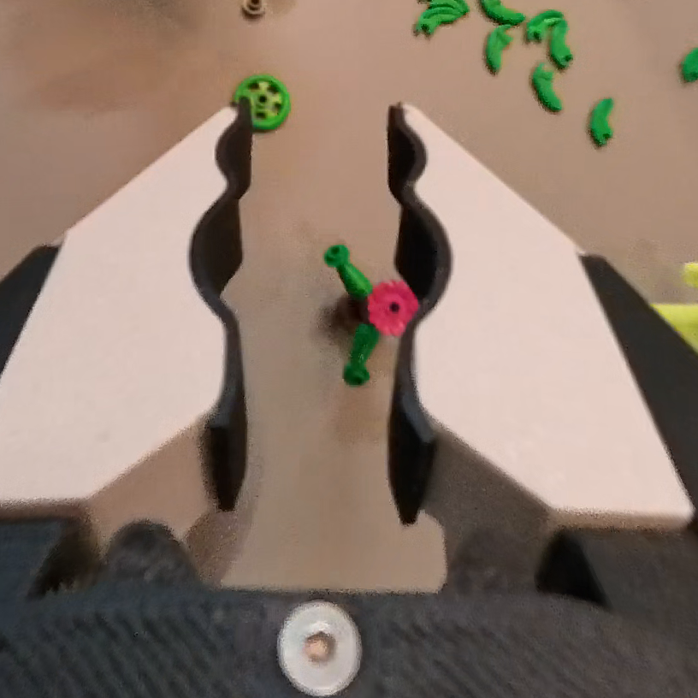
- depth from camera for point [291, 373]
Write numbers in words.
- Two hundred twenty-five millimetres
- depth from camera for point [619, 573]
Write numbers in words.
- Sixty-six millimetres
- depth from camera for point [517, 136]
Write numbers in words.
- Two hundred forty-one millimetres
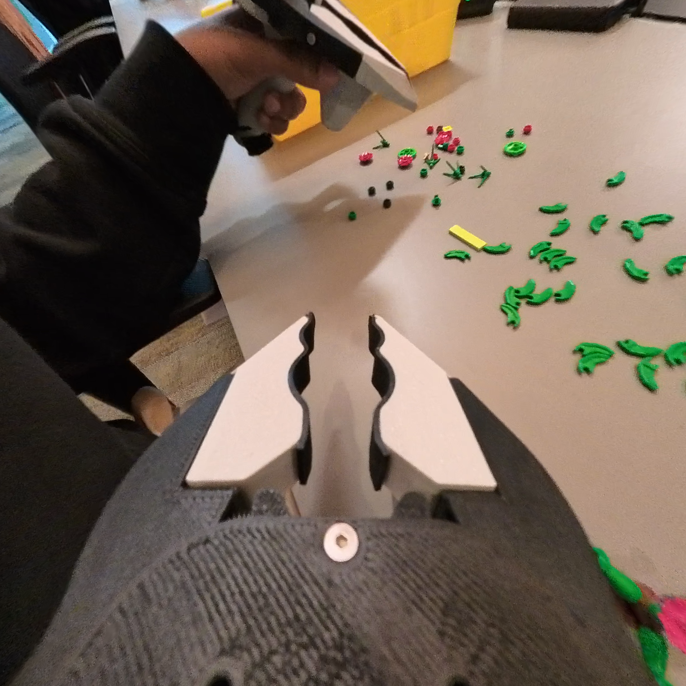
- depth from camera for point [593, 496]
Write numbers in words.
- One hundred thirty-six millimetres
- depth from camera for point [634, 79]
Write numbers in words.
- Two hundred eighty-nine millimetres
- depth from camera for point [326, 255]
Write numbers in words.
- Two hundred fifty-six millimetres
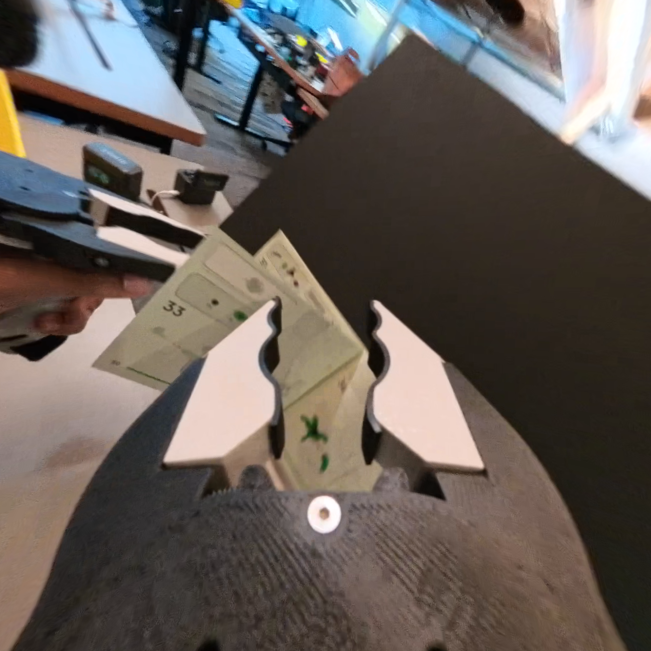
- depth from camera for point [307, 354]
Write numbers in words.
- Two hundred twenty-five millimetres
- depth from camera for point [627, 558]
Write numbers in words.
- One hundred forty-two millimetres
- depth from camera for point [556, 288]
Write numbers in words.
- One hundred sixty-five millimetres
